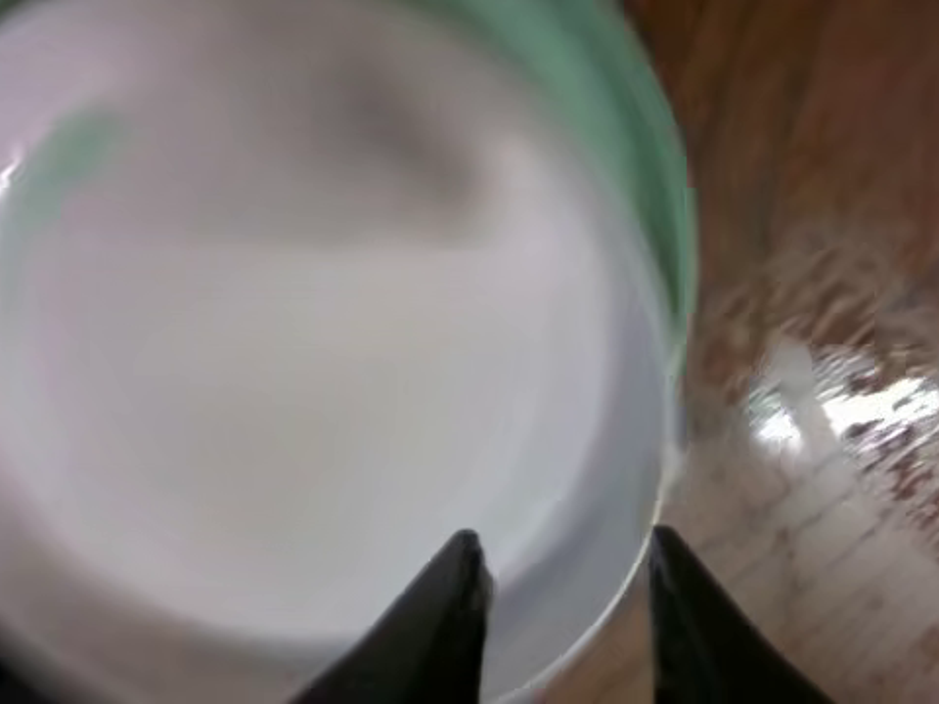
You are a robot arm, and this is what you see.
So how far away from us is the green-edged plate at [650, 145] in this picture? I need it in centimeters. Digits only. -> 15.0
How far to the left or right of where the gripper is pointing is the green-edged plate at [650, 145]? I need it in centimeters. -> right 2.2
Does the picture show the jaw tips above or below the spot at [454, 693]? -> above
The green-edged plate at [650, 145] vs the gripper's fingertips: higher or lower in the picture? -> higher
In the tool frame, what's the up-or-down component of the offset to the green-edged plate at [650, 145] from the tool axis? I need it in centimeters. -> up 5.3
